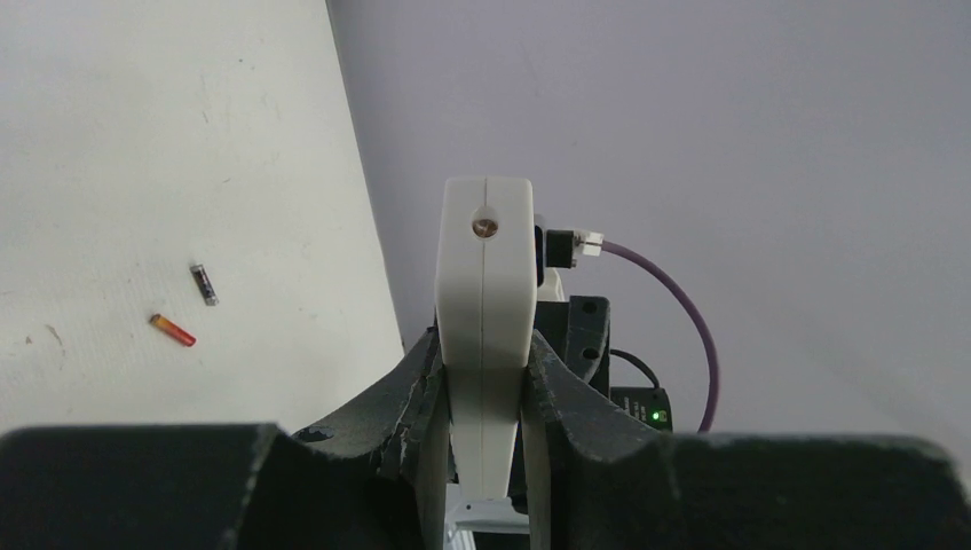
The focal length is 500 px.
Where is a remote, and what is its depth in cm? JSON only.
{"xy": [486, 309], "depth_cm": 10.0}
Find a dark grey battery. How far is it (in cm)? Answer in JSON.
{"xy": [204, 284], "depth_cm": 49.0}
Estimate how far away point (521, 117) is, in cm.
76.3
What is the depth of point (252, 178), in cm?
57.4
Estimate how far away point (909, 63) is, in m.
0.610
